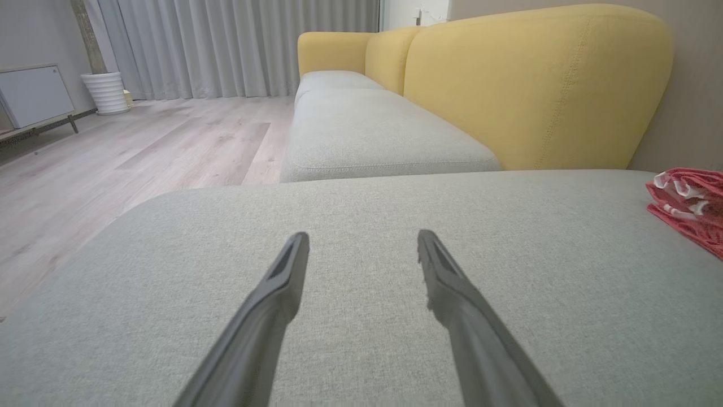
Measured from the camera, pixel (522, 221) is 0.3 meters away.
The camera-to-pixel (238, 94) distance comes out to 3.4 meters.
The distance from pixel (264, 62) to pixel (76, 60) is 1.8 meters.
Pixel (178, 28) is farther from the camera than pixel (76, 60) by 0.6 meters.
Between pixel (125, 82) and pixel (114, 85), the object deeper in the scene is pixel (125, 82).
